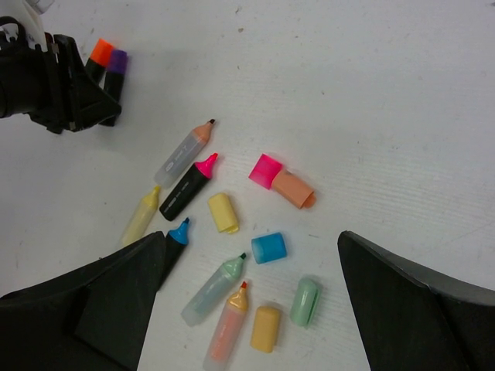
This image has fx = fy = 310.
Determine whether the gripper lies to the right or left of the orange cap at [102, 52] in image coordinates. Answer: right
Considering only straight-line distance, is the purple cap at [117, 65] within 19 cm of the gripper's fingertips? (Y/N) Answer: N
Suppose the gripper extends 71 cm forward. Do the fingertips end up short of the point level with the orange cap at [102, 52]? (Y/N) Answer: N
